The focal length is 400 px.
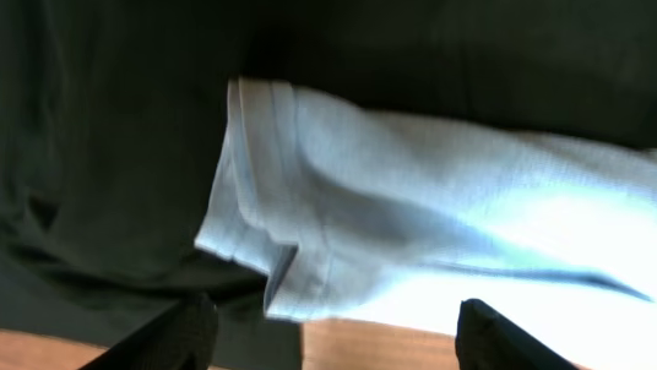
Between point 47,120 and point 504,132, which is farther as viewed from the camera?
point 47,120

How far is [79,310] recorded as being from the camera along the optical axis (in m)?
0.223

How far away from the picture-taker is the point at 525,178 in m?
0.139

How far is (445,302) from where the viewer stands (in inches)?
6.74

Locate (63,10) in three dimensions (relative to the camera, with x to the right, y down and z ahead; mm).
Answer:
(-91, -60, 136)

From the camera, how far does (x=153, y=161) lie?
0.163 metres

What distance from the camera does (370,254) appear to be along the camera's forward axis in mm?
159

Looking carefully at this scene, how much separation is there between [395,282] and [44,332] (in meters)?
0.215

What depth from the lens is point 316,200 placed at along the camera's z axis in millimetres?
153

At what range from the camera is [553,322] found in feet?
0.561

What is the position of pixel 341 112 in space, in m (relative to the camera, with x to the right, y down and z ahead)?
(0.005, -0.026, 0.139)

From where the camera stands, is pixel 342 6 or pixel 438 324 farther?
pixel 438 324

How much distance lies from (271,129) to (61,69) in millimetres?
82

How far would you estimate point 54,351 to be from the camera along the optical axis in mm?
255

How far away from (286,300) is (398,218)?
59mm

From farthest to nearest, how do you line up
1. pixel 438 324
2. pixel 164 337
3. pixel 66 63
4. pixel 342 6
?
pixel 438 324 → pixel 66 63 → pixel 342 6 → pixel 164 337

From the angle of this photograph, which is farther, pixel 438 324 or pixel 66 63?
pixel 438 324

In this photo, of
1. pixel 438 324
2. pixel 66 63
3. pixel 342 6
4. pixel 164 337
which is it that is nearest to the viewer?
pixel 164 337

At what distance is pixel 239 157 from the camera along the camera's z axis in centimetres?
14.8

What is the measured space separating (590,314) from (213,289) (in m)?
0.172

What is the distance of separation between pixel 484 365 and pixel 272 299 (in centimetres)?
10.6

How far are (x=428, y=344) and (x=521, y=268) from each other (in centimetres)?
7.6

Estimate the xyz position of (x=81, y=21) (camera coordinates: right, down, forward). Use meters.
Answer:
(-0.085, -0.057, 0.137)
